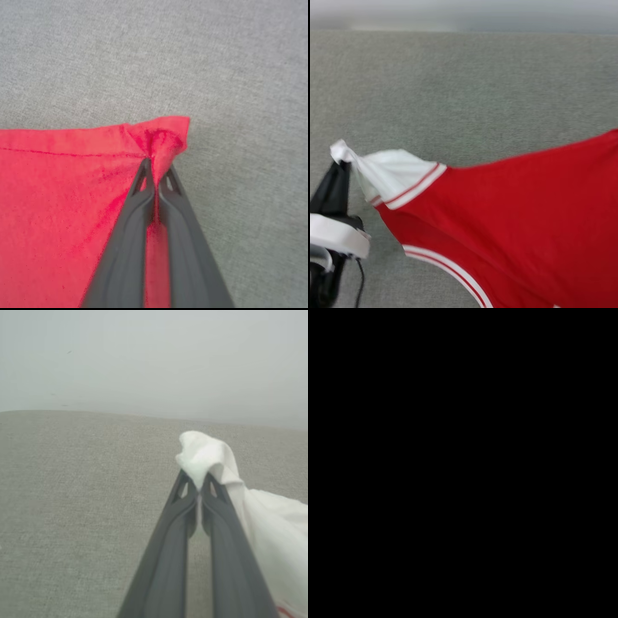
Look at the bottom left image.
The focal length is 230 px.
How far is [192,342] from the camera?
1.619 ft

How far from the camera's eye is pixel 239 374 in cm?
51.4

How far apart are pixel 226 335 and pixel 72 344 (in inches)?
13.90

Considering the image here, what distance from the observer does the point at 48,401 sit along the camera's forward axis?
675mm

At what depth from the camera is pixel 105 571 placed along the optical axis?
0.21 meters

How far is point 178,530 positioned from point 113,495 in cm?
20.7

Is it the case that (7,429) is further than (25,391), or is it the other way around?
(25,391)

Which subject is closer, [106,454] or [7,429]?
[106,454]

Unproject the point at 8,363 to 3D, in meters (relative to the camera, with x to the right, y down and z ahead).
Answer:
(-0.354, -0.249, 0.624)

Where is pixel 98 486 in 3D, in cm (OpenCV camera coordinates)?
(-6.2, 2.5, 28.4)

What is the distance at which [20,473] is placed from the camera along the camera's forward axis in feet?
1.00

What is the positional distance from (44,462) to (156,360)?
35.3 cm

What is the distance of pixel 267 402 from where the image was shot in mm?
545

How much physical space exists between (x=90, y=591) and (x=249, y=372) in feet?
1.72

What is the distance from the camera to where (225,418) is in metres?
0.59

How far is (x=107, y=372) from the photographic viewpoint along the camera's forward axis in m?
0.58

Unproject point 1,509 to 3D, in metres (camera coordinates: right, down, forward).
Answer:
(-0.151, 0.045, 0.266)

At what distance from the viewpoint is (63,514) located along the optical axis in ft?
0.84

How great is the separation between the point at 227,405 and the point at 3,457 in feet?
1.54

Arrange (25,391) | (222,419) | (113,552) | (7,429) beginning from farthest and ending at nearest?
(25,391)
(222,419)
(7,429)
(113,552)

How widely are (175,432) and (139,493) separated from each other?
0.15 meters

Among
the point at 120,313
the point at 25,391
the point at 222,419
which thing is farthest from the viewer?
the point at 25,391

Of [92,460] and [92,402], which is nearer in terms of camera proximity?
[92,460]
